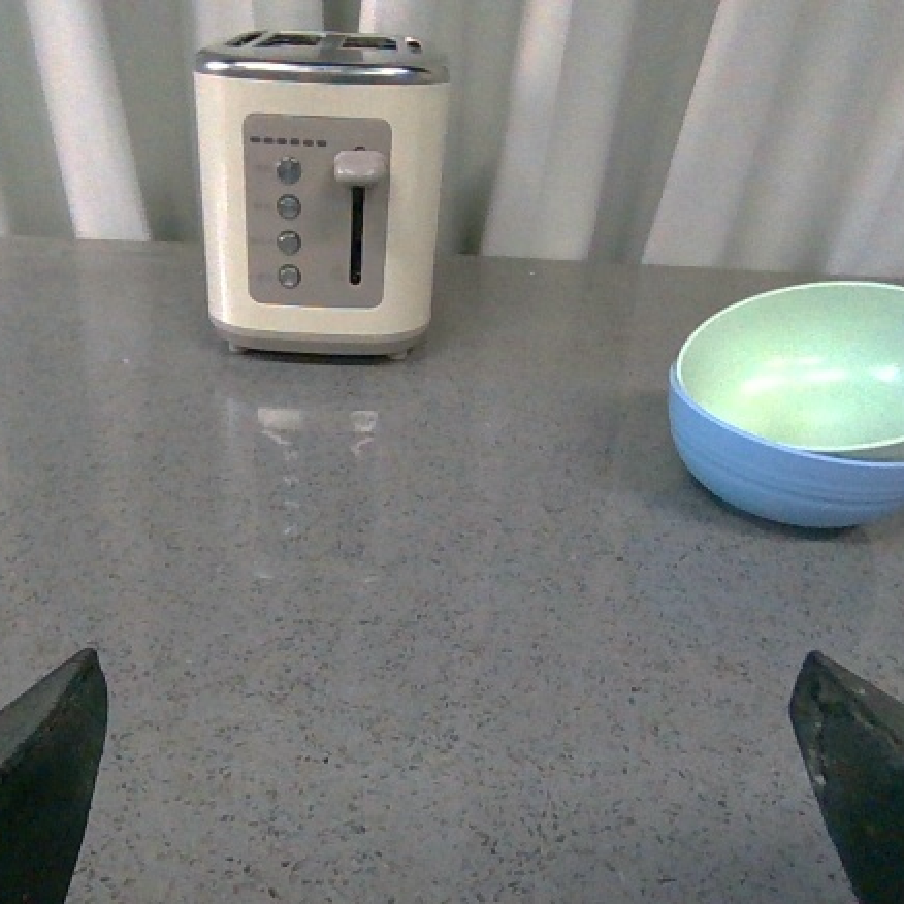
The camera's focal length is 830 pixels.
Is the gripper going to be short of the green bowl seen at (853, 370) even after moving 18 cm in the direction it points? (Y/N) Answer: Y
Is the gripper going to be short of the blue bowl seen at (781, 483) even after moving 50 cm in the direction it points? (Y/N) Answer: N
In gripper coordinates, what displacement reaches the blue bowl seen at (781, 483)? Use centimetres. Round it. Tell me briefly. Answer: It's 17 cm right, 10 cm down and 24 cm forward.
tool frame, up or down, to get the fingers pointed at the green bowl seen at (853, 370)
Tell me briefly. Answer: Shift down.
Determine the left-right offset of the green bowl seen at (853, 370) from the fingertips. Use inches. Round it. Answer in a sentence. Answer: Centering the tool tip on the green bowl seen at (853, 370) calls for a sideways translation of 10 in right.
